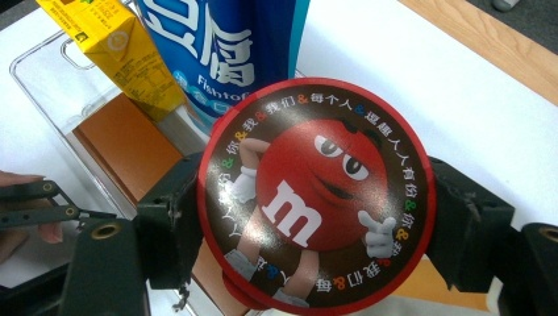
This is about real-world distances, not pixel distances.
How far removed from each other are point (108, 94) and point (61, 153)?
0.07m

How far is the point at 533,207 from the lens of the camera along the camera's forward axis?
0.25 metres

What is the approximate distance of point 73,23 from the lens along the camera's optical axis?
18.1 cm

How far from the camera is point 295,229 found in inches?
3.06

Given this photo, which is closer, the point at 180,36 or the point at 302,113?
the point at 302,113

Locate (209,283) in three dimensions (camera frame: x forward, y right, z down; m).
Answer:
(0.177, -0.043, 0.078)

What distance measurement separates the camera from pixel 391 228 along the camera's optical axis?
0.253 ft

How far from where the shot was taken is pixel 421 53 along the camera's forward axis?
301 millimetres

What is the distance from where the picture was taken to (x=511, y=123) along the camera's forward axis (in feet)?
0.90

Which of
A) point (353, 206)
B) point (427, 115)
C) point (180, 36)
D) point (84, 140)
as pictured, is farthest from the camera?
point (427, 115)

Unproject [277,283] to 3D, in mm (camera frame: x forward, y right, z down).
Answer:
(74, 0, 33)

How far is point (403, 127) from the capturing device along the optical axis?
81 millimetres

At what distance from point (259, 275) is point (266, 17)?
0.297 ft

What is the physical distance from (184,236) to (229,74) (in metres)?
0.09

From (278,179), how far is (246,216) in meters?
0.01

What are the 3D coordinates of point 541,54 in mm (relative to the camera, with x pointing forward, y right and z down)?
(321, 296, -116)

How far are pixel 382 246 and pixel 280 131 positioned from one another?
4.2 centimetres

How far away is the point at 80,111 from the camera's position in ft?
0.93

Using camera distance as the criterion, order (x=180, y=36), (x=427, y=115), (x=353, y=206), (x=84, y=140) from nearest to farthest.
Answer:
(x=353, y=206)
(x=180, y=36)
(x=84, y=140)
(x=427, y=115)

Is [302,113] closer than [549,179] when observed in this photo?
Yes

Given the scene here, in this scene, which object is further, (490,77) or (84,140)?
(490,77)

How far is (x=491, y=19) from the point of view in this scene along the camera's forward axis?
0.34 metres
